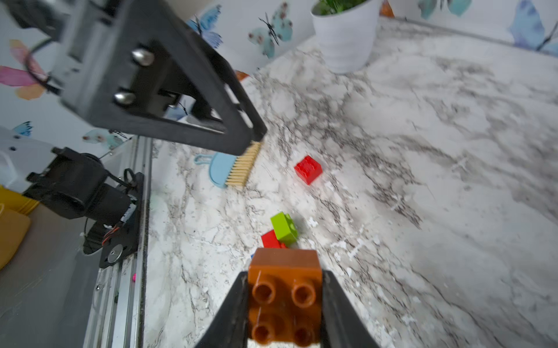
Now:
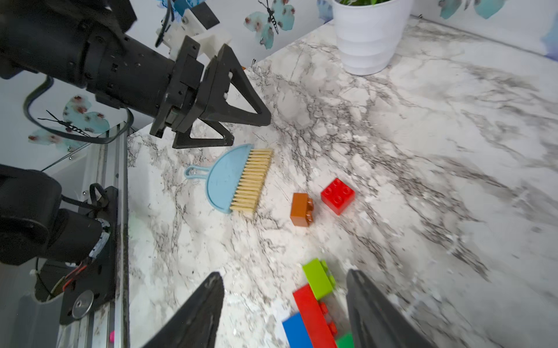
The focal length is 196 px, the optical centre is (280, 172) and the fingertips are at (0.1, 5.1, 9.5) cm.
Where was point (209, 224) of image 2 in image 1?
[209, 196]
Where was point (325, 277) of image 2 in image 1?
[286, 226]
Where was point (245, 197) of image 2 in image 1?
[237, 174]
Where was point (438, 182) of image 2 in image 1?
[393, 155]
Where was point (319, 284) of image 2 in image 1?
[281, 229]
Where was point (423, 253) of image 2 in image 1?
[371, 210]
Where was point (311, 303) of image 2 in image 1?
[273, 242]
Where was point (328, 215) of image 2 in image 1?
[300, 185]
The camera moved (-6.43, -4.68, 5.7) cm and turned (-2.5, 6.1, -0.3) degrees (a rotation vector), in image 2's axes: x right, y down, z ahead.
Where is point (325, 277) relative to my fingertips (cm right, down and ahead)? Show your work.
Same point in image 1: (286, 226)
Lens distortion: small
Corrected for the turn = (286, 226) rotated by (2.5, -6.1, 0.3) degrees = (265, 217)
Disparity in x = 265 - 325 = -60 px
Pixels from centre = 265 - 280 = -15 px
Depth = (focal length · move right - pixels from centre · move ahead) / disparity = (196 · (-6.43) - (-15) · 5.7) / (-60) = (-1260.28 - (-85.5)) / (-60) = -1174.78 / (-60) = 19.6 cm
Right of the camera ≈ 4.5 cm
Down from the camera ≈ 9.9 cm
Offset = (right, down, depth) - fingertips = (4.5, 9.9, 19.6) - (0.1, 5.1, 9.5) = (4.4, 4.8, 10.1) cm
Between the fingers? no
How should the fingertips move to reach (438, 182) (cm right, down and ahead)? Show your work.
Same point in image 1: (393, 155)
Lens distortion: small
Corrected for the turn = (393, 155) rotated by (2.5, -6.1, 0.3) degrees = (367, 148)
Disparity in x = 367 - 438 = -71 px
Pixels from centre = 367 - 280 = 87 px
Depth = (focal length · move right - pixels from centre · move ahead) / disparity = (196 · (-6.43) - 87 · 5.7) / (-71) = (-1260.28 - 495.9) / (-71) = -1756.18 / (-71) = 24.7 cm
Right of the camera ≈ 20.0 cm
Down from the camera ≈ 1.1 cm
Offset = (right, down, depth) - fingertips = (20.0, 1.1, 24.7) - (0.1, 5.1, 9.5) = (19.9, -4.0, 15.2) cm
Between the fingers? no
